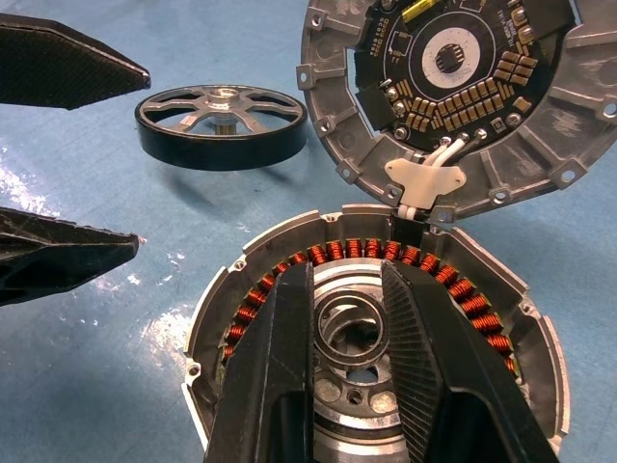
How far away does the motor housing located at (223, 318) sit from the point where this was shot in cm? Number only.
11.4
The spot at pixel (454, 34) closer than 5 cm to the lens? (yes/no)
no
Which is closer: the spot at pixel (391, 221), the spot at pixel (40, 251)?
spot at pixel (40, 251)
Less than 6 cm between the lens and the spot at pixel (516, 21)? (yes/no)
no
